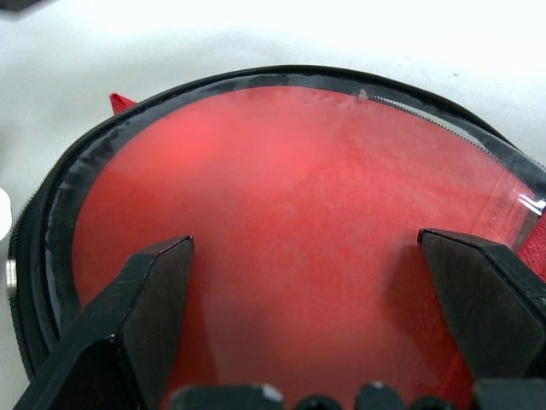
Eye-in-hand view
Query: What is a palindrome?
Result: A palindrome is a word or phrase that reads the same forwards and backwards, such as "level".
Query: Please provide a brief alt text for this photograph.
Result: Gripper fingers over a rounded, zipped red case
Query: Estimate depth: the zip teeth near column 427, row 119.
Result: About 0.140 m.
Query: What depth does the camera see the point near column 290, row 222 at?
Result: About 0.112 m.
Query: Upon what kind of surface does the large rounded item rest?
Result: The rounded item rests on a pale, whitish surface.
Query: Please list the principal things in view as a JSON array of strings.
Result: ["rounded red case with black edging", "zip", "two dark gripper fingers", "pale surface"]
